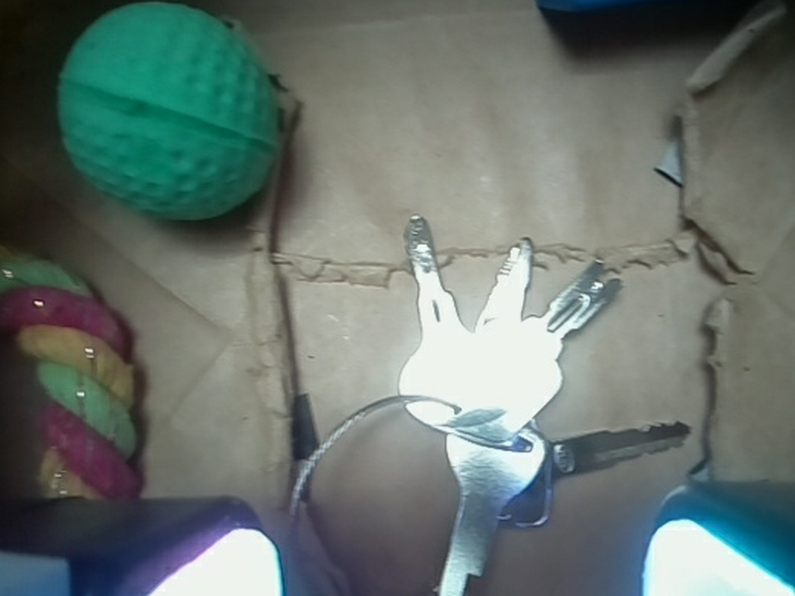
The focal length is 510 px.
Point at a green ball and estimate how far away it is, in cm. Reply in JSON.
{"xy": [167, 110], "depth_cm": 8.0}
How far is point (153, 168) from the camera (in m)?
0.084
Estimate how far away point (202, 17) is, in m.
0.087
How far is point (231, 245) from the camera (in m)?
0.114
